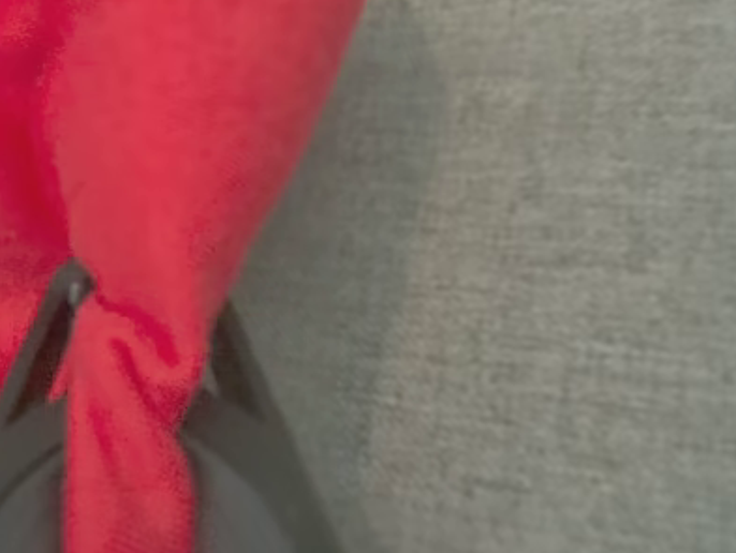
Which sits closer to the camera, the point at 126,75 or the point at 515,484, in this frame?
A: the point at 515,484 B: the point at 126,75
B: the point at 126,75

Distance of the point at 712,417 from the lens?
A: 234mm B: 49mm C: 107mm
C: 107mm

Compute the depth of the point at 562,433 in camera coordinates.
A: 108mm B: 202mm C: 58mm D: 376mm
A: 108mm

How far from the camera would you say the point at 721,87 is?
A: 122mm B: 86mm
A: 122mm

